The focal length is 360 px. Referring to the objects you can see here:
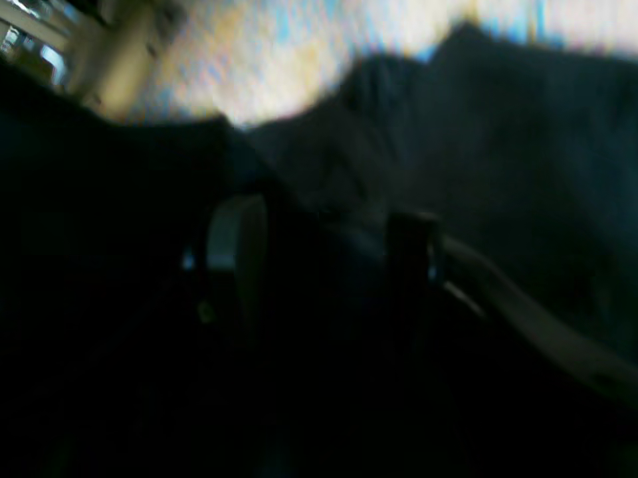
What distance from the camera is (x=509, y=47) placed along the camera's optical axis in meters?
0.219

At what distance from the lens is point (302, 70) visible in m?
0.374

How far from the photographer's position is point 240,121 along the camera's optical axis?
43.2 cm

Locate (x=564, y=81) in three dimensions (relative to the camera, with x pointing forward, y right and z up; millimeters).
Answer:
(192, 130, 83)

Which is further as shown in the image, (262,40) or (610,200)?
(262,40)

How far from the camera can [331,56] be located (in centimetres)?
34.7

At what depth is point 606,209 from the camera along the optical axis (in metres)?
0.164

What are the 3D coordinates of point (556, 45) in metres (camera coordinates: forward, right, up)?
(0.207, 0.136, 0.111)

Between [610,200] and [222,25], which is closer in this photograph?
[610,200]

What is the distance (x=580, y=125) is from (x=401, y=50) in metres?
0.159

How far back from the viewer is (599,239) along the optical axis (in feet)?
0.529

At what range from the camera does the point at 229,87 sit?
0.477 m

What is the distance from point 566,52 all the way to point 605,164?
0.075 meters

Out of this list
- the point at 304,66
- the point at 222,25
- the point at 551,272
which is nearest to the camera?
the point at 551,272

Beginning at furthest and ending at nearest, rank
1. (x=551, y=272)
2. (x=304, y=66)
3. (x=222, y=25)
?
(x=222, y=25) → (x=304, y=66) → (x=551, y=272)

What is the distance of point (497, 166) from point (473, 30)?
12.1 cm

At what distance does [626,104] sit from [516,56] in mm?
67

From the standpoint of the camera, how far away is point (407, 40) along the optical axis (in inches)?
11.41

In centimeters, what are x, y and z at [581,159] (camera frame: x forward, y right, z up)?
(17.5, 12.7, 3.9)

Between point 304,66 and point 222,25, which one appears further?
point 222,25

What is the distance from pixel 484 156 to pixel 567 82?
65 millimetres

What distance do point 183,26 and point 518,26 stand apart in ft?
2.011

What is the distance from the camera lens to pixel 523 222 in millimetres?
168
